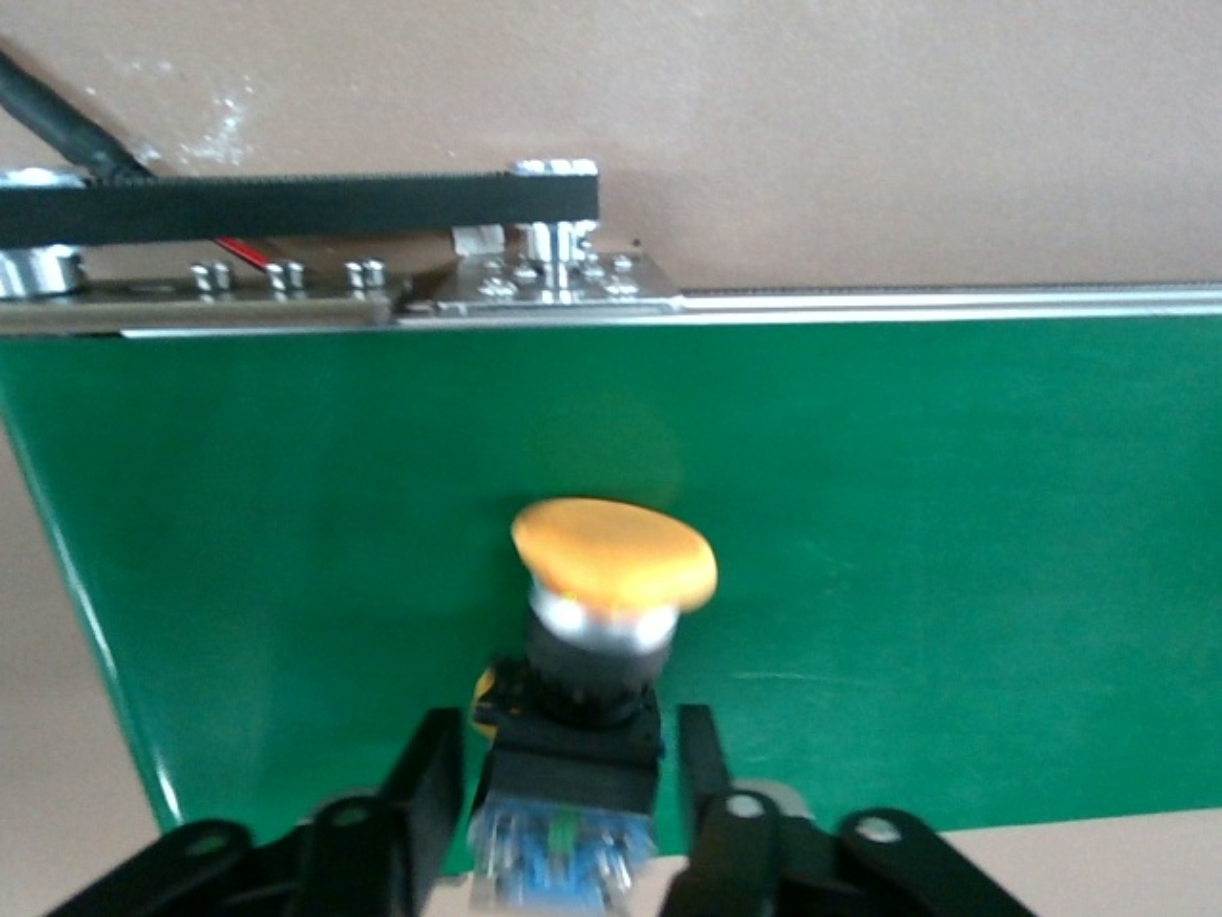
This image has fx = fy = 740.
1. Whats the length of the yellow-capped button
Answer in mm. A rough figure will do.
42 millimeters
